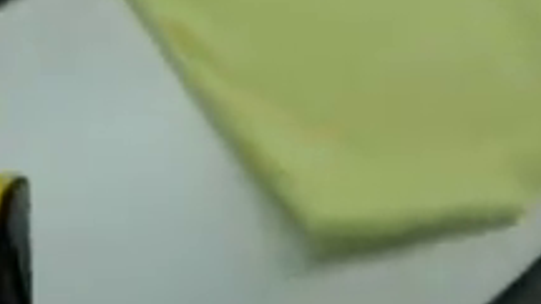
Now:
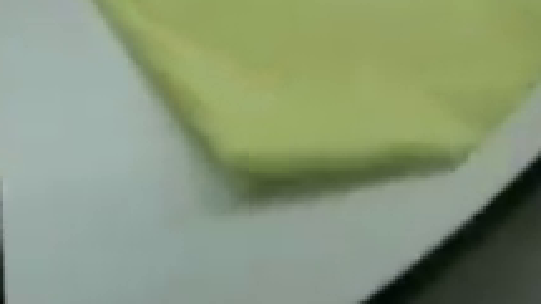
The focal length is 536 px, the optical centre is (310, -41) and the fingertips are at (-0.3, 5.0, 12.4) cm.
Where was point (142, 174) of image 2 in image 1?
[210, 232]
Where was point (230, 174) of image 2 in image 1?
[301, 236]
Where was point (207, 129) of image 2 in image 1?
[279, 192]
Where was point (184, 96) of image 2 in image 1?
[258, 159]
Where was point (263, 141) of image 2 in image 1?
[332, 204]
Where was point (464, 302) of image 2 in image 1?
out of view
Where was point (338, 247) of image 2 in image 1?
[401, 303]
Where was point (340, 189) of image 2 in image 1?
[405, 250]
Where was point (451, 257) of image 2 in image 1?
out of view
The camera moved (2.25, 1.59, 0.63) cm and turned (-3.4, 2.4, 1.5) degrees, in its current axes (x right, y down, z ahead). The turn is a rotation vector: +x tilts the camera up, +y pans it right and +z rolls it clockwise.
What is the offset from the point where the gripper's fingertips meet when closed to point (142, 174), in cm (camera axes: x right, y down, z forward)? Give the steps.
In image 1: (210, 232)
Lens distortion: too large to triangulate
Depth ≈ 18.7 cm
Right of the camera ≈ -6.5 cm
Down from the camera ≈ 8.3 cm
Offset = (right, down, depth) - fingertips = (-6.5, 8.3, 18.7) - (-0.3, 5.0, 12.4) = (-6.2, 3.3, 6.3) cm
Would closing now pinch that exact spot? no
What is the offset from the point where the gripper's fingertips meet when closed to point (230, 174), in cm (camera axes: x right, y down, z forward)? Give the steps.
In image 1: (301, 236)
Lens distortion: too large to triangulate
Depth ≈ 19.8 cm
Right of the camera ≈ -3.2 cm
Down from the camera ≈ 8.5 cm
Offset = (right, down, depth) - fingertips = (-3.2, 8.5, 19.8) - (-0.3, 5.0, 12.4) = (-2.9, 3.5, 7.4) cm
Would closing now pinch that exact spot? no
